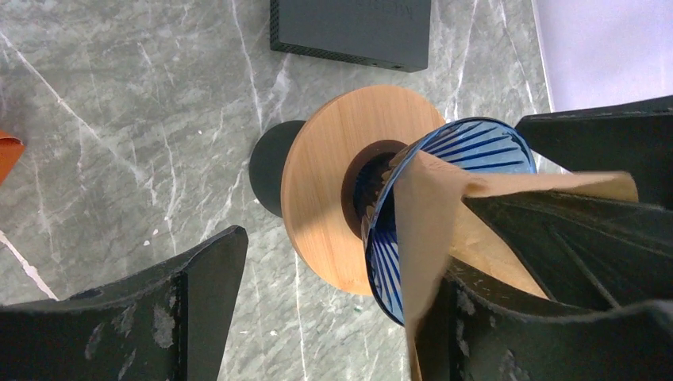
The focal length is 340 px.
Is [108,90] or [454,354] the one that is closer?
[454,354]

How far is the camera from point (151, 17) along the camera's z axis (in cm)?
25.2

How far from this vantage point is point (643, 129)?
13.7 cm

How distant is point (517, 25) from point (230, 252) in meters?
0.483

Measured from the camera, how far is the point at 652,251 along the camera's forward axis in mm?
100

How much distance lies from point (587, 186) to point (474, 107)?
33.7cm

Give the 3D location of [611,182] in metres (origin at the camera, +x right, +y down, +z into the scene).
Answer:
(0.090, -0.003, 0.110)

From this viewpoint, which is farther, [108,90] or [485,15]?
[485,15]

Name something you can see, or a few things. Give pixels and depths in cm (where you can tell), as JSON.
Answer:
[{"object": "filter", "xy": [428, 206]}, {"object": "dripper", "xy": [476, 143], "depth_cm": 15.3}]

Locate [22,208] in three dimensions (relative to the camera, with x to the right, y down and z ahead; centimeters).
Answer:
(-21.3, 1.1, 23.1)

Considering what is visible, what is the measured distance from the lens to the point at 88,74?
0.238 metres

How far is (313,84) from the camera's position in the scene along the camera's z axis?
31.9 cm

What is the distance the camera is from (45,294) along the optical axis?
0.797ft

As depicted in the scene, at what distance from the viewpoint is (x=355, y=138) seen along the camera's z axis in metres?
0.182

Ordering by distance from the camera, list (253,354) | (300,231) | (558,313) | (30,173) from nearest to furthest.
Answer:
(558,313) < (300,231) < (30,173) < (253,354)

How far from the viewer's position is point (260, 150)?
0.972 ft

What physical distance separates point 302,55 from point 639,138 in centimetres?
25.0

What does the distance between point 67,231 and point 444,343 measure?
272 mm
